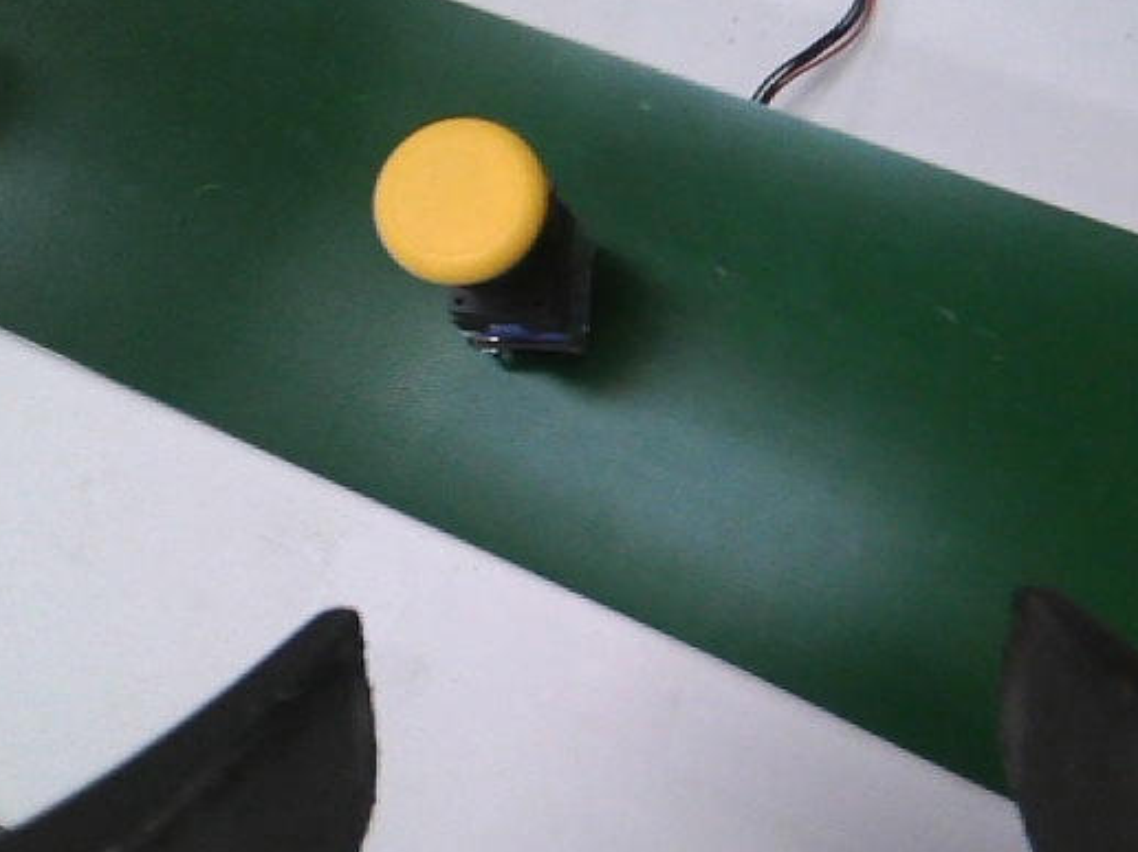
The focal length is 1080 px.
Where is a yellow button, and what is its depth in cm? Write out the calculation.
Location: (463, 186)
Endpoints: (422, 276), (498, 125)
Apparent span = sqrt((498 - 422)^2 + (276 - 125)^2) = 169 px
True span: about 3.4 cm
Depth = focal length * true span / apparent span = 1080 * 3.4 / 169 = 21.7 cm
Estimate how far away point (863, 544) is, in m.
0.279
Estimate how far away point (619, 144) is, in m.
0.312
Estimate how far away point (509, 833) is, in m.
0.340
